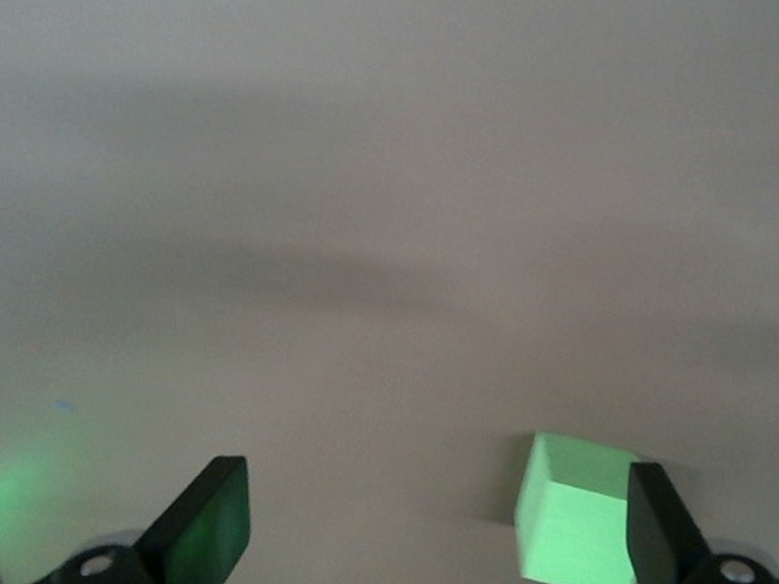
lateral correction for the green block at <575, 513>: right
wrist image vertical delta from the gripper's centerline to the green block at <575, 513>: 9.0 cm down
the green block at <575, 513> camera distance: 33.6 cm
